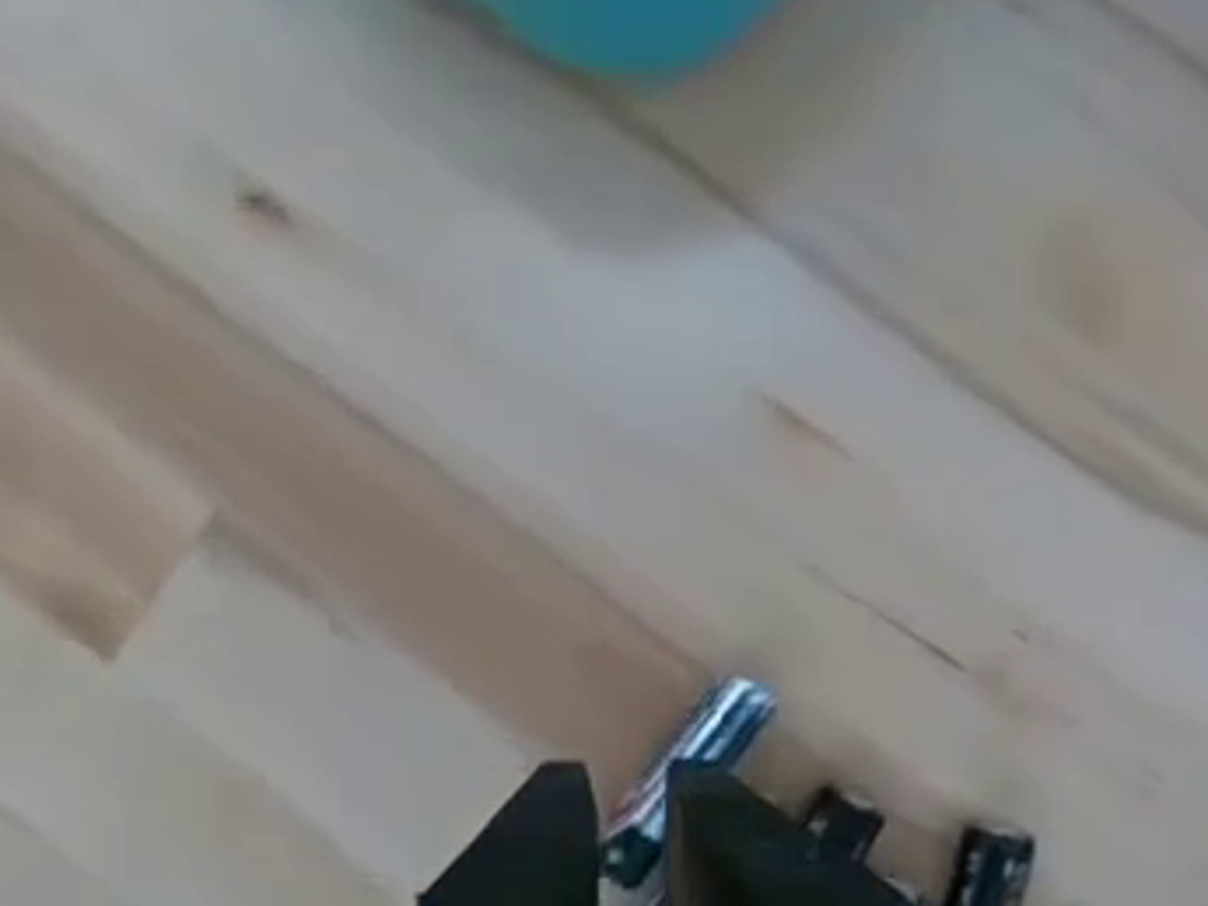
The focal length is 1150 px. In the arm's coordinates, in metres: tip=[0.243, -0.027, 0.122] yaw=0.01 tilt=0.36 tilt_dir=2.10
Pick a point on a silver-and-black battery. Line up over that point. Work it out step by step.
Silver-and-black battery: at (733, 711)
Where the gripper would land: (676, 685)
Offset right in the picture ≈ 0.012 m
Offset up in the picture ≈ -0.004 m
Picture right, in the arm's axes = (cos(yaw), sin(yaw)) = (cos(0.01), sin(0.01)) = (1.000, 0.010)
Picture up, in the arm's axes = (-sin(yaw), cos(yaw)) = (-0.010, 1.000)
Move = offset right · picture right + offset up · picture up = 0.012 · (1.000, 0.010) + (-0.004) · (-0.010, 1.000) = (0.012, -0.004) m
New position = tip + move = (0.243, -0.027) + (0.012, -0.004) = (0.255, -0.031) m
Length of the move = √(0.012² + (-0.004)²) = 0.013 m
Lined up before moving (within 0.02 m)? 0.013 < 0.02, so yes
